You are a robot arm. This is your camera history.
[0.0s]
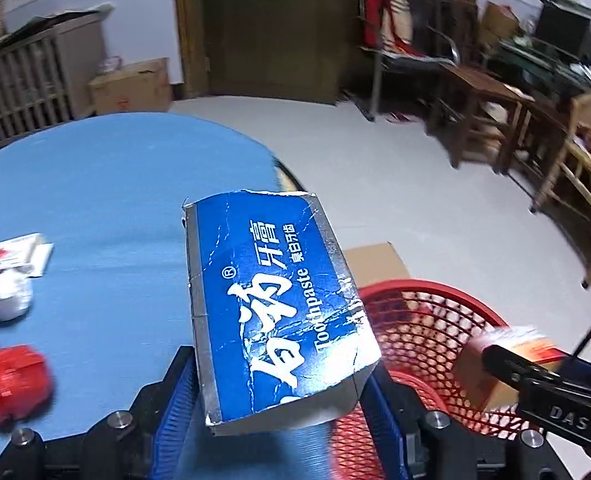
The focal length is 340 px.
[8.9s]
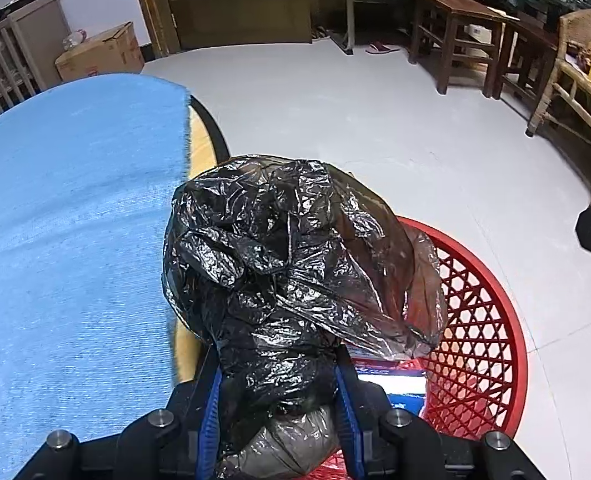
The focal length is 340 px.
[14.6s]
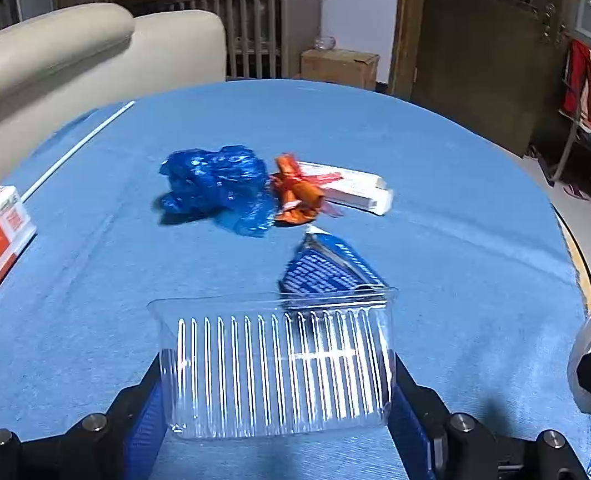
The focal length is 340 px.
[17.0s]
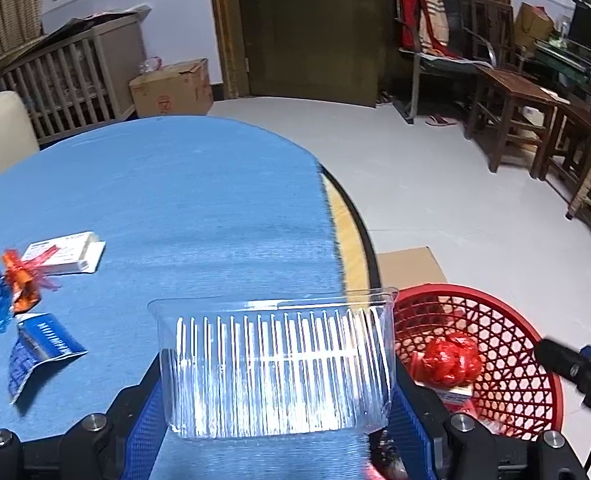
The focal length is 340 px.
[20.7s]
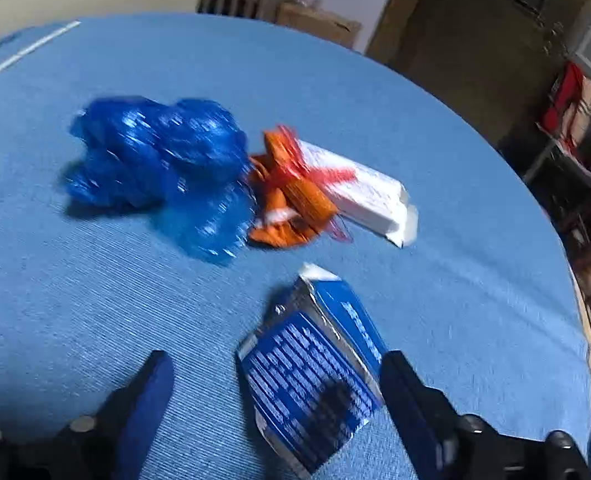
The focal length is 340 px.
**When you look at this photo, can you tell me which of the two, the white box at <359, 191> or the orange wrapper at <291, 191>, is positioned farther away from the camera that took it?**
white box

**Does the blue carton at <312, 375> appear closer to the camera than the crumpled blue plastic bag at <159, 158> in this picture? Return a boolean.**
true

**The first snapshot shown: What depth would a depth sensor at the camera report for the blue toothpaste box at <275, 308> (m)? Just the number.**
0.102

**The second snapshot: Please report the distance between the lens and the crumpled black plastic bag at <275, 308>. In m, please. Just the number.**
0.096

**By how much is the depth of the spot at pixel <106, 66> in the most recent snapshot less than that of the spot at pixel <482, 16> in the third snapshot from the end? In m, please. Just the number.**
1.353

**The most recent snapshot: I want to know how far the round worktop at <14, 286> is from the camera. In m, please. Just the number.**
0.133

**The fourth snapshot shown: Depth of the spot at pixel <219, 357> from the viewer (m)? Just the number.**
0.097

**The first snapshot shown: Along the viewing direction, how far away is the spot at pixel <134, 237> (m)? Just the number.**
0.322

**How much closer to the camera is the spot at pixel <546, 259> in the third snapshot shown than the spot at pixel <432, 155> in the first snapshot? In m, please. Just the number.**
1.470

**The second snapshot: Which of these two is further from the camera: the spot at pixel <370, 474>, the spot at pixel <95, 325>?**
spot at pixel <95, 325>

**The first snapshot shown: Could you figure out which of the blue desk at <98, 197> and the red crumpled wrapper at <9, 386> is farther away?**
blue desk

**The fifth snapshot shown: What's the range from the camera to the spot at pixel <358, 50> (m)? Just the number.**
2.159

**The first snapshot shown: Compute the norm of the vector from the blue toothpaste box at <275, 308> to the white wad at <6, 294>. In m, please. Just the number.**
0.269

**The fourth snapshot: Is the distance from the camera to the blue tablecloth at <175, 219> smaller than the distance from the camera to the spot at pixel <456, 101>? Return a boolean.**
true

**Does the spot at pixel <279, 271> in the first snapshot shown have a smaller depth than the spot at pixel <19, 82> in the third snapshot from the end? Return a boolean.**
true

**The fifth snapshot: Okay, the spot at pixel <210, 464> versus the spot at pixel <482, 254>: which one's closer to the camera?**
spot at pixel <210, 464>

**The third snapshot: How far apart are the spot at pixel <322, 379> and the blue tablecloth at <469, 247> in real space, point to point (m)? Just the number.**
0.280

